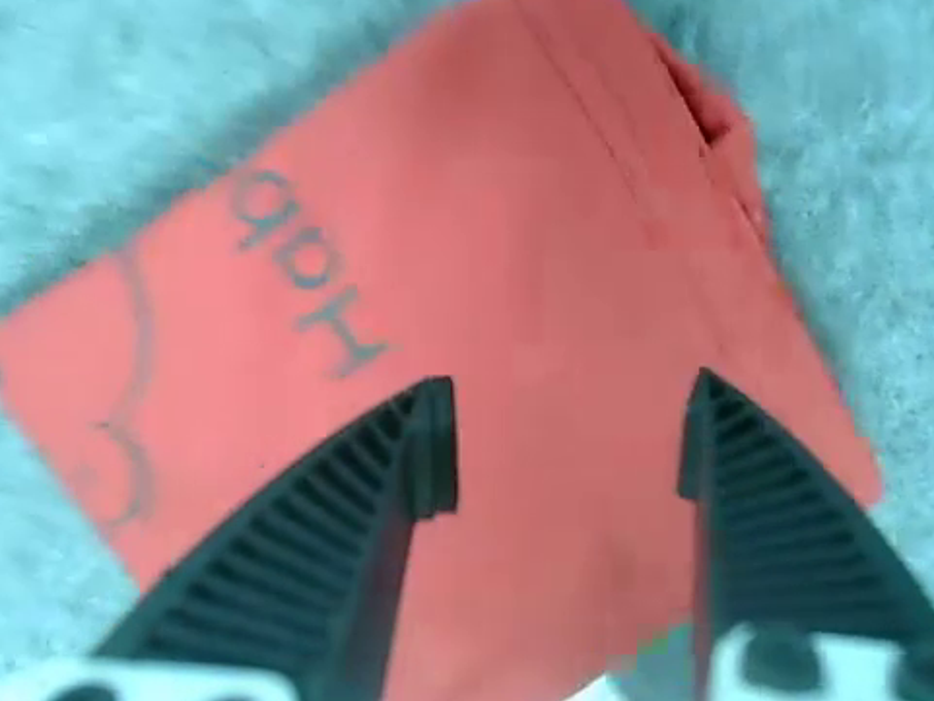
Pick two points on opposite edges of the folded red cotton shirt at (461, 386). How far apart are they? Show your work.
Actual size ≈ 14.2 cm
Opposite edges: (283, 131), (640, 642)
Size in pixels = √((640 − 283)² + (642 − 131)²) = 623 px
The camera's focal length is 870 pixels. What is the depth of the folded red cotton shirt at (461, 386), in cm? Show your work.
Distance from the camera = focal length × actual size / size in pixels = 870 × 14.2 / 623 = 19.8 cm
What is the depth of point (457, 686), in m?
0.207
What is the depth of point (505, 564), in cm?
20.2
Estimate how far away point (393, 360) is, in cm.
19.3
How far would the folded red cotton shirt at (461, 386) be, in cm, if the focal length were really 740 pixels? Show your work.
Distance from the camera = focal length × actual size / size in pixels = 740 × 14.2 / 623 = 16.9 cm
